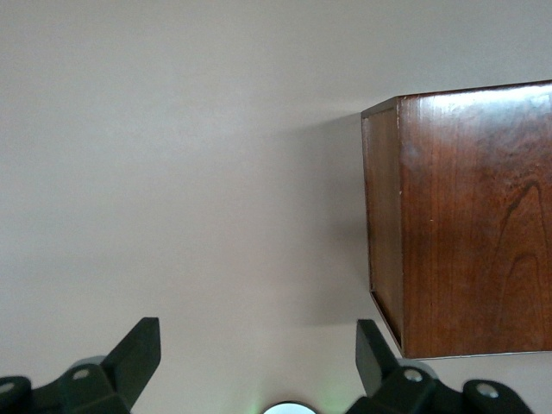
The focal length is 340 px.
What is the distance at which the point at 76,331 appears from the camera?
2.292 feet

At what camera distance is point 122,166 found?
62.8cm

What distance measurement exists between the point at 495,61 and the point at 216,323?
70.4 centimetres

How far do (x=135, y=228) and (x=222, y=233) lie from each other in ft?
0.56

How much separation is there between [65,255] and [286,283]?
1.467 ft

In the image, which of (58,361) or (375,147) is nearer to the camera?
(375,147)

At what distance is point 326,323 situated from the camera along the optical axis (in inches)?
26.45

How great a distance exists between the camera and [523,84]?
0.38 m

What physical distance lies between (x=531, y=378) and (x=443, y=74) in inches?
24.77

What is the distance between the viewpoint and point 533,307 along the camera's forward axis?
0.43m

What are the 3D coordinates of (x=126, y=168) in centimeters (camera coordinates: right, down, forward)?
(-28.8, -8.0, 62.8)

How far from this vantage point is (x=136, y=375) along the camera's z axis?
127 millimetres

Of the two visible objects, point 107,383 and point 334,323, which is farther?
point 334,323

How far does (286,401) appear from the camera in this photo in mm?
712

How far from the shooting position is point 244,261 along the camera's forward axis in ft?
2.14

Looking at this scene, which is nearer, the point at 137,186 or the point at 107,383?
the point at 107,383

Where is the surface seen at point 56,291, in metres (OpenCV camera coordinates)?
(-0.458, 0.166, 0.683)

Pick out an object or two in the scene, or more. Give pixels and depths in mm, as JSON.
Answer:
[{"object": "box", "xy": [470, 224], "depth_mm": 408}]
